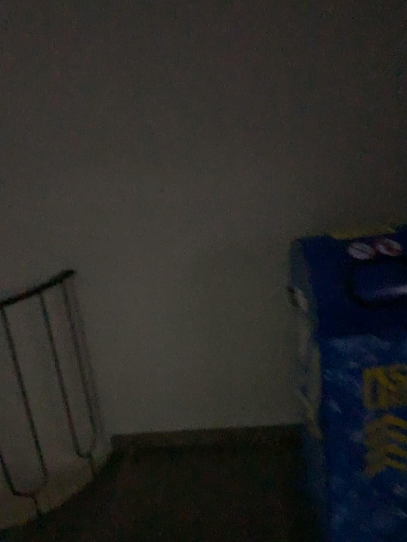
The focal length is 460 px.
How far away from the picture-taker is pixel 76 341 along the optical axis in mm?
2074

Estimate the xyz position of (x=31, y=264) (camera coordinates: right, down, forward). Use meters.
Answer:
(-0.74, 0.00, 1.98)

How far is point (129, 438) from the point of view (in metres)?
2.18

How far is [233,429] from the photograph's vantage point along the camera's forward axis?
2.13 meters

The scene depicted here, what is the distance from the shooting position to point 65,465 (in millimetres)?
2281

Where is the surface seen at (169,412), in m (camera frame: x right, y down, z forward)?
(-0.16, 0.70, 2.14)

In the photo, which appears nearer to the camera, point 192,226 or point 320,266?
point 320,266

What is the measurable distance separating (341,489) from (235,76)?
1.47m

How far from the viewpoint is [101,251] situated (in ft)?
6.34

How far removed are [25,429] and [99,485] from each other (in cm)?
52

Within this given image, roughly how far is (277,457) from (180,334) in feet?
2.25

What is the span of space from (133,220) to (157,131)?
369mm

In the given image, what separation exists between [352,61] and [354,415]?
48.1 inches

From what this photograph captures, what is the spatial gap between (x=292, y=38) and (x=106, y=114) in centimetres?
75

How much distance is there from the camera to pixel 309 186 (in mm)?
1786

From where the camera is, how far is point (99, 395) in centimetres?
216

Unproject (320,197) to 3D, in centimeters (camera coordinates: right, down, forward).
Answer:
(46, -27, 179)

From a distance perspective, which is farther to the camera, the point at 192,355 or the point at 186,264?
the point at 192,355

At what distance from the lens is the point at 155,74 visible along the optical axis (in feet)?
5.59

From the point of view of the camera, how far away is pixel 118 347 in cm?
206

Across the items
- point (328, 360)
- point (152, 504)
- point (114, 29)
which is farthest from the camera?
point (152, 504)

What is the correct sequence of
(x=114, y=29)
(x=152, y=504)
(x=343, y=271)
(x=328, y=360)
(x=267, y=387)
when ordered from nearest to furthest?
(x=343, y=271)
(x=328, y=360)
(x=114, y=29)
(x=152, y=504)
(x=267, y=387)
